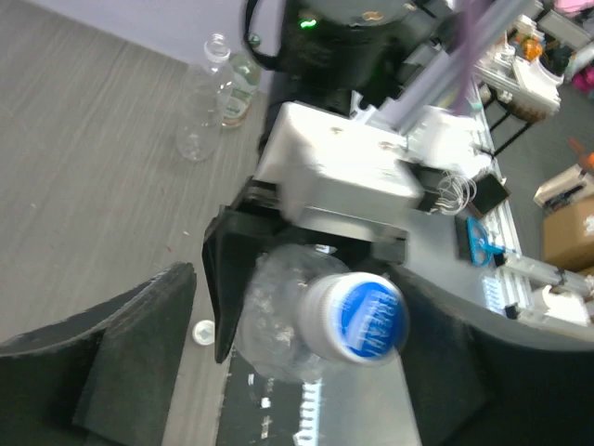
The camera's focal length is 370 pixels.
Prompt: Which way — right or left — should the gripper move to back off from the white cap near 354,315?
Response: left

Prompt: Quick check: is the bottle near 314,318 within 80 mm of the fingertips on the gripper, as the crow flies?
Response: yes

